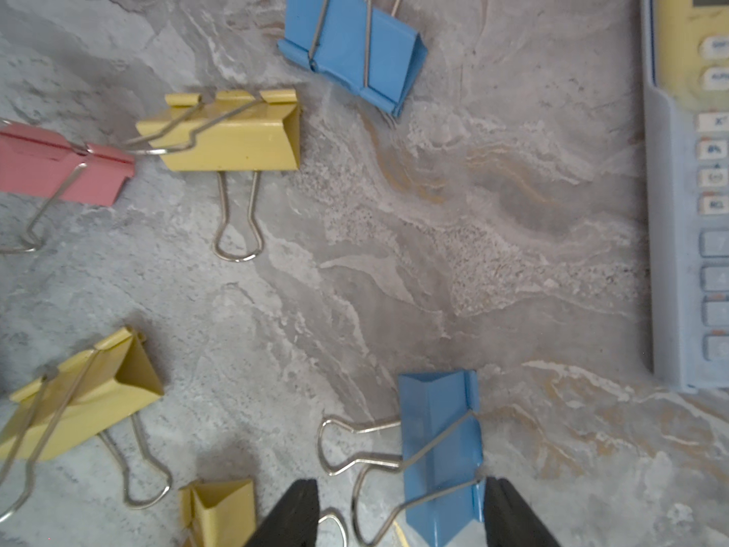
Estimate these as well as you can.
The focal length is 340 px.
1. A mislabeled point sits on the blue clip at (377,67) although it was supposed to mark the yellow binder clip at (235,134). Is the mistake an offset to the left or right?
right
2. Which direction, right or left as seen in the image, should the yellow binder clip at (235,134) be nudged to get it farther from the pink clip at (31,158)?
right
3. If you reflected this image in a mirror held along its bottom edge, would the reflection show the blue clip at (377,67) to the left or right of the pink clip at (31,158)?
right
